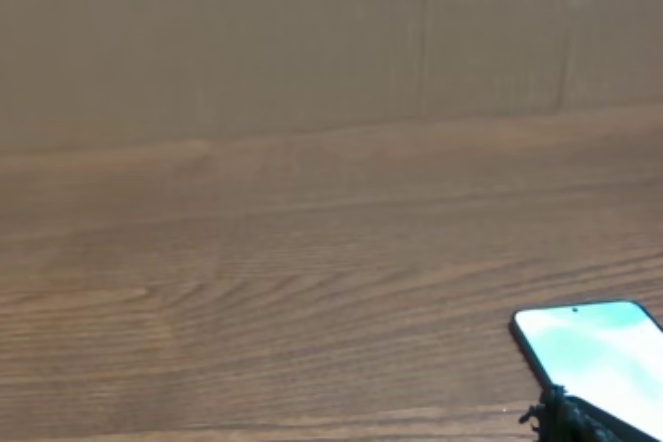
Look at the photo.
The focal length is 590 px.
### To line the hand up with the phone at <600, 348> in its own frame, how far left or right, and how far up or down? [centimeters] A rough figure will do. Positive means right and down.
[18, 13]

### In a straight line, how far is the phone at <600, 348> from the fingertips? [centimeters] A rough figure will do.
28

